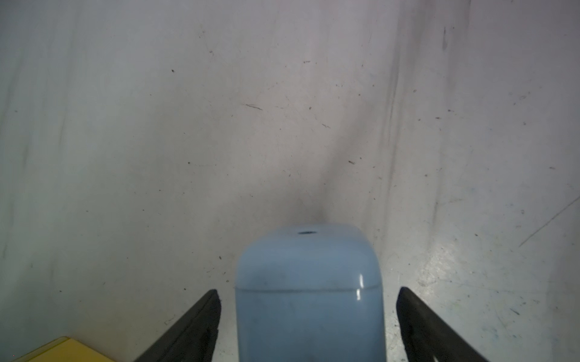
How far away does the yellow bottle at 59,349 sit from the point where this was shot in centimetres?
about 15 centimeters

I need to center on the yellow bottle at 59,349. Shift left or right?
left

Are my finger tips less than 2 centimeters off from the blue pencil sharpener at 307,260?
no

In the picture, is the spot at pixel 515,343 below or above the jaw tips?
below

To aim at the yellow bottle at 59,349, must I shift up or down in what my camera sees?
down

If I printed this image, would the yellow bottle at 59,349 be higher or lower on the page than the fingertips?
lower

